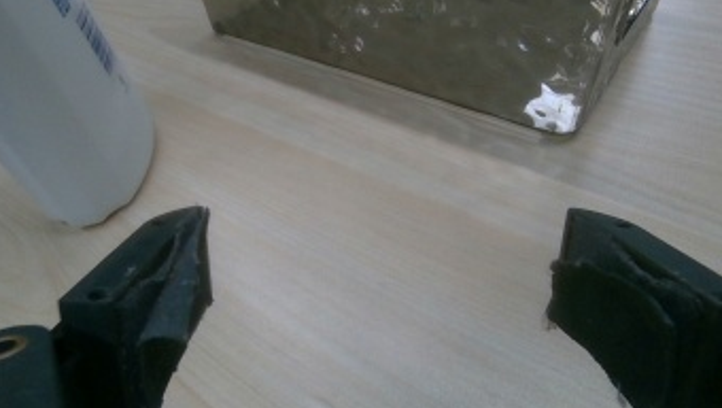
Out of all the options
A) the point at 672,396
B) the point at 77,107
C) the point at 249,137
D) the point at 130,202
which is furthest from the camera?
the point at 249,137

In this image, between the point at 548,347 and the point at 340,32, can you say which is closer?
the point at 548,347

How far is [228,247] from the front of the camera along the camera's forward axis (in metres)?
0.197

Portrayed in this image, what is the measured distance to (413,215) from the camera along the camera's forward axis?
0.201m

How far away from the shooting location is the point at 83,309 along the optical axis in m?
0.062

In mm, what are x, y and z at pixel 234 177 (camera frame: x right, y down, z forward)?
(-63, -13, 226)

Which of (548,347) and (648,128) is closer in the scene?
(548,347)

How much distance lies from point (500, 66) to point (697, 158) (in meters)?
0.096

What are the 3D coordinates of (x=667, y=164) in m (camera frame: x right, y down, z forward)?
(0.135, -0.017, 0.209)

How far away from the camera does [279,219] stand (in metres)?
0.205

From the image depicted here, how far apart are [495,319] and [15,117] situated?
0.638ft

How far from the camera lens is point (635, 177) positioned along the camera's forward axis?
20.5 centimetres

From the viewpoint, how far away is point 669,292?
2.75 inches

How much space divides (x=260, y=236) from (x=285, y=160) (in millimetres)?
49

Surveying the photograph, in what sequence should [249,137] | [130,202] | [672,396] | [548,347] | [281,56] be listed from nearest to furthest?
1. [672,396]
2. [548,347]
3. [130,202]
4. [249,137]
5. [281,56]

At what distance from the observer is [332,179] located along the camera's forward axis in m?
0.220

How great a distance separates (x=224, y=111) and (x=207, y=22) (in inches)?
4.81

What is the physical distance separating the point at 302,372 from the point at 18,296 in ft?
0.425

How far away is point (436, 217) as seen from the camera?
7.84 inches

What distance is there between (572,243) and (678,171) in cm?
14.9

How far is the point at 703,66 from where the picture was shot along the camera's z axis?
0.836 ft

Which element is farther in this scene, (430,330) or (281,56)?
(281,56)

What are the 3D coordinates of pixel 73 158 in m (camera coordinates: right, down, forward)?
(-0.123, -0.019, 0.190)
